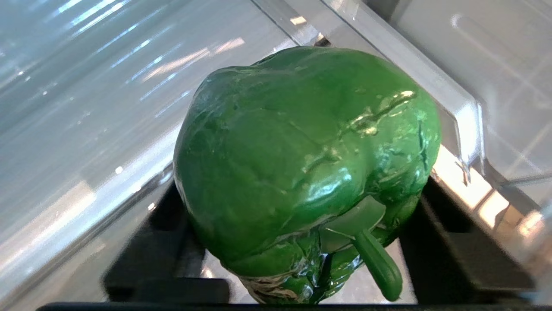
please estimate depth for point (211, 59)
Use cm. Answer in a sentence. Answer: Point (211, 59) sits 29.3 cm from the camera.
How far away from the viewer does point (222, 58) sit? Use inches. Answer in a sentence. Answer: The estimated depth of point (222, 58) from the camera is 11.4 in.
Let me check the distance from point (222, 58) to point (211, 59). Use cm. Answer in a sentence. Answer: The distance separating point (222, 58) and point (211, 59) is roughly 1.3 cm.
